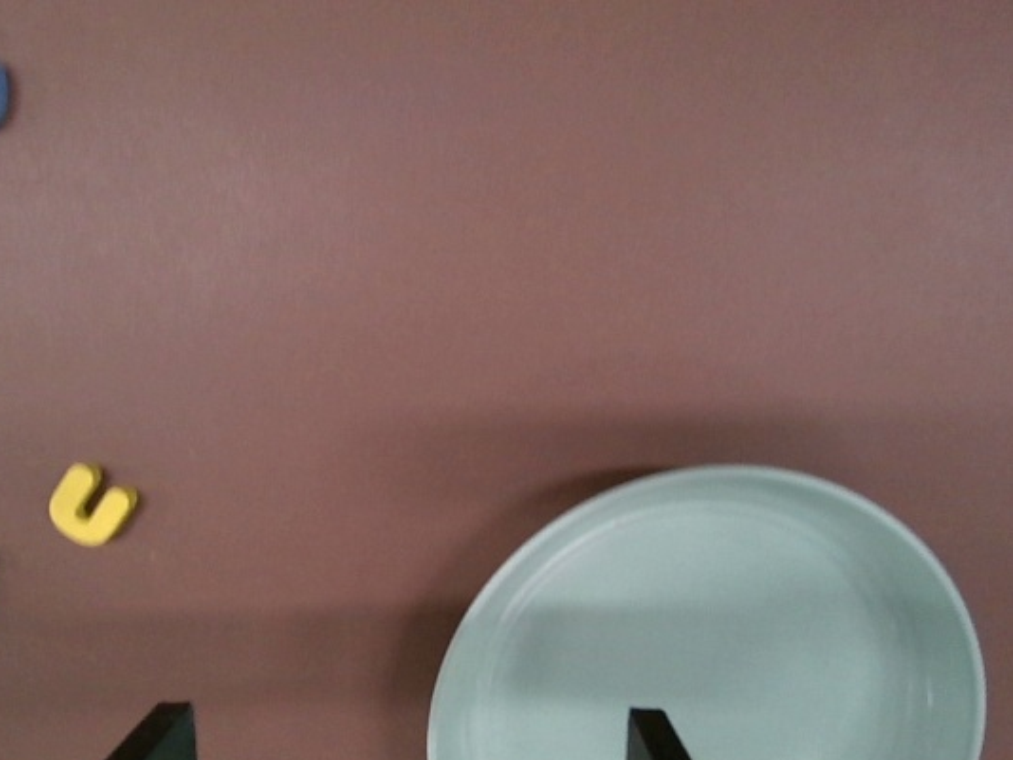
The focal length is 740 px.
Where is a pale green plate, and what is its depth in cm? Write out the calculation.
Pixel: (746, 626)
Opposite edges: (428, 726), (974, 631)
Span in pixels = √((974 - 428)² + (726 - 631)²) = 554 px
True span ≈ 19.1 cm
Distance from the camera = focal length × true span / span in pixels = 740 × 19.1 / 554 = 25.5 cm
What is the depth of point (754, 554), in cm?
26.6
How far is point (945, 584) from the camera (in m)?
0.248
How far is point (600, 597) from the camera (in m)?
0.265
